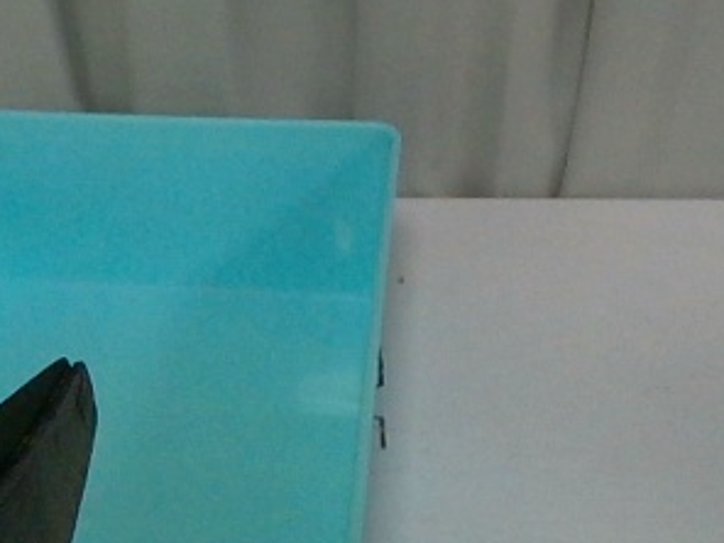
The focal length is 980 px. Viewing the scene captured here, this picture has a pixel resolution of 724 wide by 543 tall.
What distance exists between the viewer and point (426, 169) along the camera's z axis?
1.952 ft

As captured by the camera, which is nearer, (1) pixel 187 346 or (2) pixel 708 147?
(1) pixel 187 346

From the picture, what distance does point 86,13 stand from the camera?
0.53m

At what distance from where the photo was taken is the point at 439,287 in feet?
1.75

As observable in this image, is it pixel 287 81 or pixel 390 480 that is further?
pixel 287 81

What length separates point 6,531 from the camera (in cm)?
8.4

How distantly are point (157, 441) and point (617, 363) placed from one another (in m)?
0.22

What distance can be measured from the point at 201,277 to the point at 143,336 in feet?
0.15

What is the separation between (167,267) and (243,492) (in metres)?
0.15

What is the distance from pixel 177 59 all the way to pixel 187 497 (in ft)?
0.80

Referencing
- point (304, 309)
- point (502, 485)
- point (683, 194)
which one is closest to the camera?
point (502, 485)

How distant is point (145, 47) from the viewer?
0.53 m

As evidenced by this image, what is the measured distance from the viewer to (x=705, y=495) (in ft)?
1.39

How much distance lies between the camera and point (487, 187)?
1.987 ft

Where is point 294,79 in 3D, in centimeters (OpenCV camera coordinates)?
(-3.9, -11.1, 55.5)

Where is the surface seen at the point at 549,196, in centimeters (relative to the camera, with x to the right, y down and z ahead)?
(11.7, -4.7, 60.9)

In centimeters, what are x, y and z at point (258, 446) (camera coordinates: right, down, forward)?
(-4.5, 7.5, 43.7)

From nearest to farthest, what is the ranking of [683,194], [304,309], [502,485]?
[502,485]
[304,309]
[683,194]

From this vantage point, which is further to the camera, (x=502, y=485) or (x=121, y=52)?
(x=121, y=52)

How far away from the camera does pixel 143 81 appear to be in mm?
547

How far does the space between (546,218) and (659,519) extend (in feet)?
0.72

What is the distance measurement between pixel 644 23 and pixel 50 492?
0.49 m

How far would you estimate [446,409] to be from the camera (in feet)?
1.52
